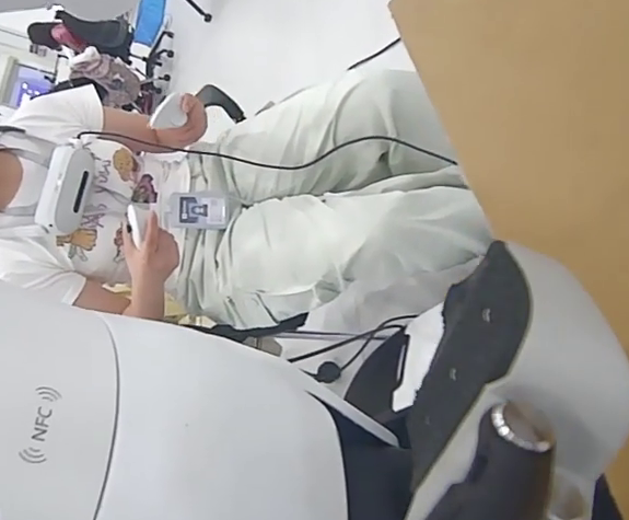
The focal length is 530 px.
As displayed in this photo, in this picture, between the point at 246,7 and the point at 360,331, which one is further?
the point at 246,7

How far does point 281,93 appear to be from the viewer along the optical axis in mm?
2250

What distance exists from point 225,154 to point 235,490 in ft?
2.53

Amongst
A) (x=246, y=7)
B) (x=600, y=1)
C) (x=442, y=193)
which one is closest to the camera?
(x=600, y=1)

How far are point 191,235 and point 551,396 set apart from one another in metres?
0.94

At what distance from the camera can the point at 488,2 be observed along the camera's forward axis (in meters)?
0.22

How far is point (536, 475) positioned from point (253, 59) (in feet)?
9.03

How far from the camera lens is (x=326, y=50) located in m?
1.99

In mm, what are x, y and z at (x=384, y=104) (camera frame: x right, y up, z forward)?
(99, 236, 815)

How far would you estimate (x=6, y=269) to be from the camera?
88.7cm

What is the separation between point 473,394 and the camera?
9.0 cm

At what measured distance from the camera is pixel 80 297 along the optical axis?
951 mm

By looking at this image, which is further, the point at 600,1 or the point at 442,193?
the point at 442,193

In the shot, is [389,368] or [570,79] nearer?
[570,79]

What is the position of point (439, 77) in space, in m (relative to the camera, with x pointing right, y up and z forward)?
(0.051, 0.078, 0.232)

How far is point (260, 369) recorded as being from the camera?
37.1cm

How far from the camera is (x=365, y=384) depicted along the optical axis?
34.77 inches

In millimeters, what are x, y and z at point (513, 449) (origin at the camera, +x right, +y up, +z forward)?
(27, -26, 76)

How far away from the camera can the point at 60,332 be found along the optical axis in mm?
286

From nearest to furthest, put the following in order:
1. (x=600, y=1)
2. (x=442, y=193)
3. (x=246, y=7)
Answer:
(x=600, y=1), (x=442, y=193), (x=246, y=7)

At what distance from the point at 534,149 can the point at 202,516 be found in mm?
242

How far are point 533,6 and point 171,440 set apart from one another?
26.8 centimetres

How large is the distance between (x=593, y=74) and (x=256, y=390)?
26.1 cm
